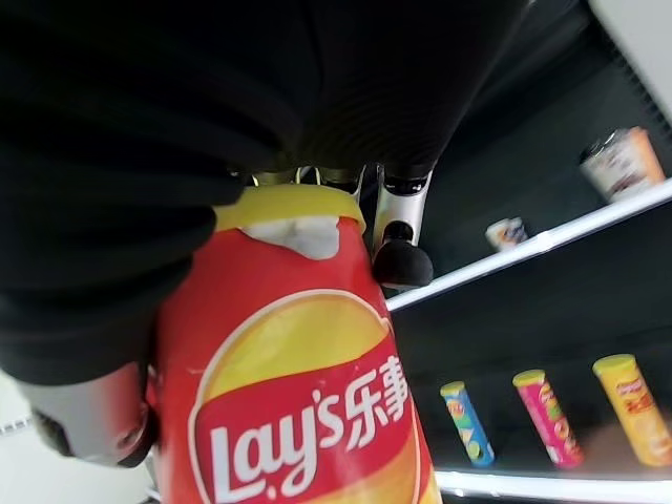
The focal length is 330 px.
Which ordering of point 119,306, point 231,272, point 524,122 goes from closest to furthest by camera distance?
point 119,306
point 231,272
point 524,122

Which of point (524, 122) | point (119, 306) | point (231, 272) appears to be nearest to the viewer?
point (119, 306)

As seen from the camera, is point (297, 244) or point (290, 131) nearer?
point (290, 131)

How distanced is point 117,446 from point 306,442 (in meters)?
0.047

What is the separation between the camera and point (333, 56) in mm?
56

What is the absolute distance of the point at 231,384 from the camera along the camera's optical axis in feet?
0.256

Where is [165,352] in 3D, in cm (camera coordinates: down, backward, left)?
(2.1, -8.3, 3.8)

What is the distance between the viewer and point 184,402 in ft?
0.259

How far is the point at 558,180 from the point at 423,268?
73.9 cm

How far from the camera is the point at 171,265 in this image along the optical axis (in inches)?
2.61

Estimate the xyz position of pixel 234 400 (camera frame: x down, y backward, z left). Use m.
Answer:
(0.031, -0.077, 0.020)

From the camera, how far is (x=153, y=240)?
0.055 m

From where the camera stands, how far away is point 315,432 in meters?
0.079

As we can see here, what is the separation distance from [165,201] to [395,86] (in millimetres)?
47

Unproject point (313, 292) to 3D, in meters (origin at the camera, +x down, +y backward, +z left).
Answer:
(0.007, -0.090, 0.002)

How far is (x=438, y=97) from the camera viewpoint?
0.220 ft

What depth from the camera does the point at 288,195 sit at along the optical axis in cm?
9.7

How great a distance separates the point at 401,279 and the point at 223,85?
8.2cm

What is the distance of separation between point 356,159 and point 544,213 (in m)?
0.782

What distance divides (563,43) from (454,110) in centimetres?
79.9

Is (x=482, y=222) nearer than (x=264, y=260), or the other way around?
(x=264, y=260)

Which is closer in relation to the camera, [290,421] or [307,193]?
[290,421]

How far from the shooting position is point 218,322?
8.2 cm
